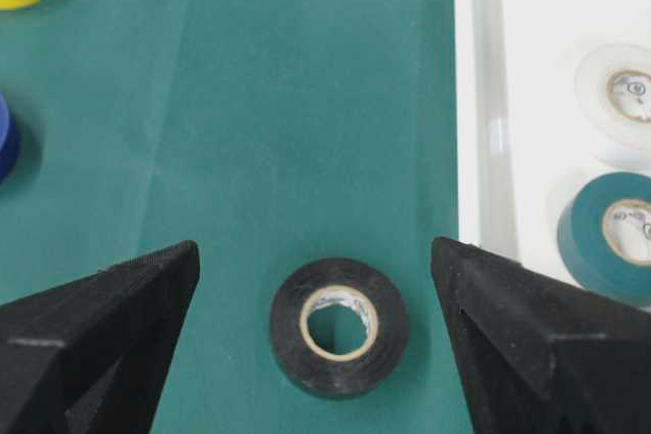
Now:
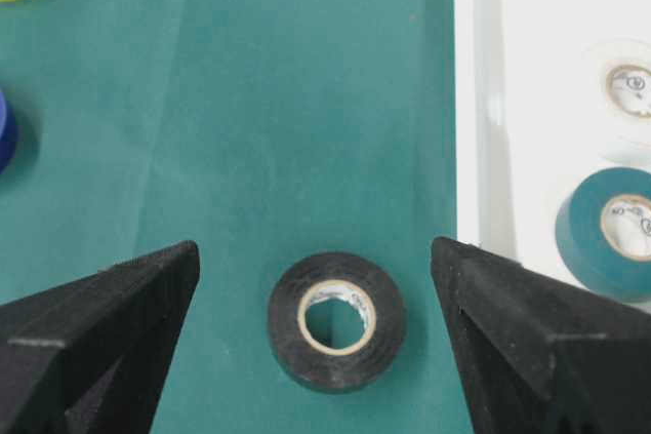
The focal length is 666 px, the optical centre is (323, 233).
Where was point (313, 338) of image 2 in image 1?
[315, 343]
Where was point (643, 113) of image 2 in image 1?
[644, 118]
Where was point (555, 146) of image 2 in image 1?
[555, 151]
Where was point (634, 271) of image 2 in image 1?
[635, 275]
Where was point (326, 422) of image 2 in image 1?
[328, 428]
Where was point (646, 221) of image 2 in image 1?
[648, 225]
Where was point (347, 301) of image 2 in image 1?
[349, 306]
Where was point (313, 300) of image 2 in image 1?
[315, 306]
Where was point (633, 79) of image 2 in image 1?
[633, 84]
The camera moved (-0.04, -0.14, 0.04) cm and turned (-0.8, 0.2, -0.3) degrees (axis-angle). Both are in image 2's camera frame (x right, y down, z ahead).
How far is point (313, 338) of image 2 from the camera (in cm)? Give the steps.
Same point in image 1: (315, 343)
Lens distortion: small
Without the rotation = (315, 343) rotated by (0.8, -0.2, 0.3) degrees = (312, 333)
Parallax in y = 333 - 338 = -5 px, too small to triangulate
Estimated depth ~ 32.0 cm
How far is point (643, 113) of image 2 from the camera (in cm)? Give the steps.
Same point in image 1: (644, 118)
Lens distortion: small
Without the rotation = (644, 118) rotated by (0.8, -0.2, 0.3) degrees = (643, 110)
Parallax in y = 110 - 113 = -3 px, too small to triangulate
Estimated depth ~ 37.0 cm
